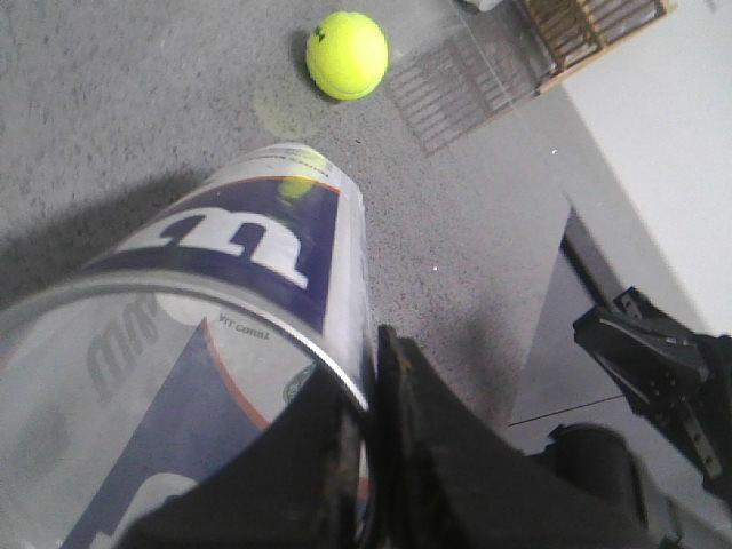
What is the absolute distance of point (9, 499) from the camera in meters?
0.118

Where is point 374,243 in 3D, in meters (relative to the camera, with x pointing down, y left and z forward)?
(-0.005, -0.006, 0.435)

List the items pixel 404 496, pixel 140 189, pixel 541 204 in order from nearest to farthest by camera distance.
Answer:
pixel 404 496 < pixel 140 189 < pixel 541 204

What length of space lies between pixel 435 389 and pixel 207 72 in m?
0.324

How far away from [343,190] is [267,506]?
0.141 m

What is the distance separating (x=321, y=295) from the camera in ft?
0.363

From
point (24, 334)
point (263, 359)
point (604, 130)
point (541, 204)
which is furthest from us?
point (604, 130)

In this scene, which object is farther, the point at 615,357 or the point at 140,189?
the point at 615,357

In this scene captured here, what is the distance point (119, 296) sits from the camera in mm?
150

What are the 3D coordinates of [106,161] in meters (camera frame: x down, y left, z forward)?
(-0.043, 0.128, 0.277)

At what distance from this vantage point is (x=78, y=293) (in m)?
0.090

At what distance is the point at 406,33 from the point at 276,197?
606 millimetres

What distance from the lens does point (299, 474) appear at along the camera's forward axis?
70 millimetres

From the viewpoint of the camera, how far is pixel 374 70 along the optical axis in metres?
0.447

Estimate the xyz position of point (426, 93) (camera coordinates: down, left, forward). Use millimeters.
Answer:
(-182, -69, 658)

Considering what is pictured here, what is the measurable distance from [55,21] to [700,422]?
1.394 feet

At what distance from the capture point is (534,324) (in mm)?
618

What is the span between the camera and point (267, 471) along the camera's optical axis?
7.0cm

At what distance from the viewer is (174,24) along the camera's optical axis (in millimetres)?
359

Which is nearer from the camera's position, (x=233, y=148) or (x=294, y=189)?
(x=294, y=189)

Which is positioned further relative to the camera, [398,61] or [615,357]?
[398,61]

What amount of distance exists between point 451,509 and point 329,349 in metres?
0.040

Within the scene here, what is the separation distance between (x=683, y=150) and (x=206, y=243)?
4.845 feet
